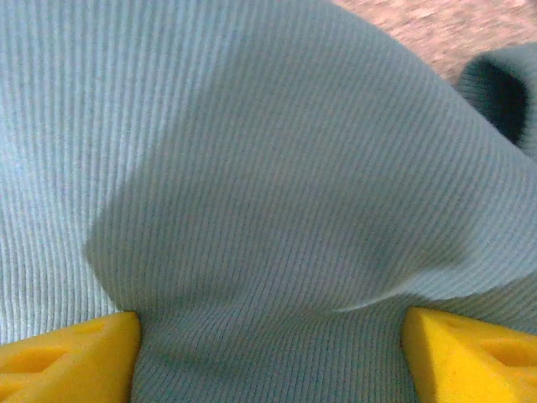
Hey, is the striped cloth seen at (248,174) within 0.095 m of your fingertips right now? Yes.
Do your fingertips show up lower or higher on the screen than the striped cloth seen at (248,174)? Lower.
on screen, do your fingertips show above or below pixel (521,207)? Below.
